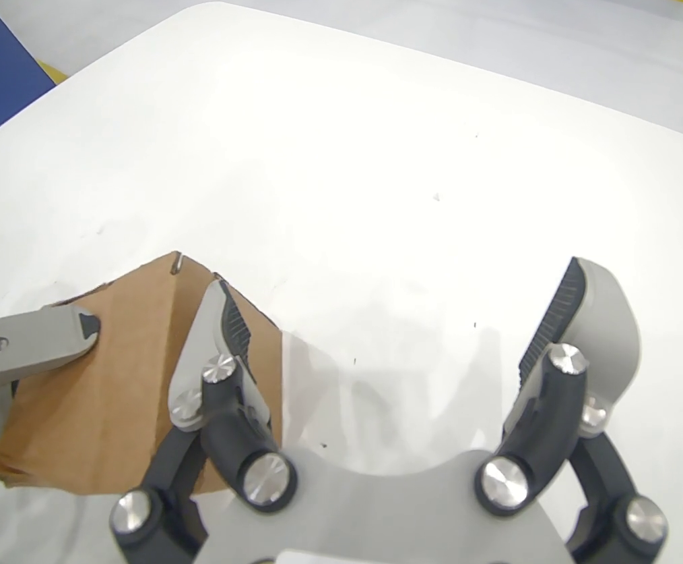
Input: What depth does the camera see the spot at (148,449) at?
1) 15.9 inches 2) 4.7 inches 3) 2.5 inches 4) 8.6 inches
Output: 2) 4.7 inches
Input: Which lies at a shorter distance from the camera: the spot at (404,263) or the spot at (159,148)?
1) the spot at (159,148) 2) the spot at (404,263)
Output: 2) the spot at (404,263)
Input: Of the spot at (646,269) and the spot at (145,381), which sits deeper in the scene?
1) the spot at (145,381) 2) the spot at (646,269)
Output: 2) the spot at (646,269)
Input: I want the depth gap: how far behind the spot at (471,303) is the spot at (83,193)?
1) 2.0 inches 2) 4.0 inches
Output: 2) 4.0 inches
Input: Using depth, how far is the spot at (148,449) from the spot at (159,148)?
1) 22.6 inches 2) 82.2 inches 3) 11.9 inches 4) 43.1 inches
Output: 3) 11.9 inches
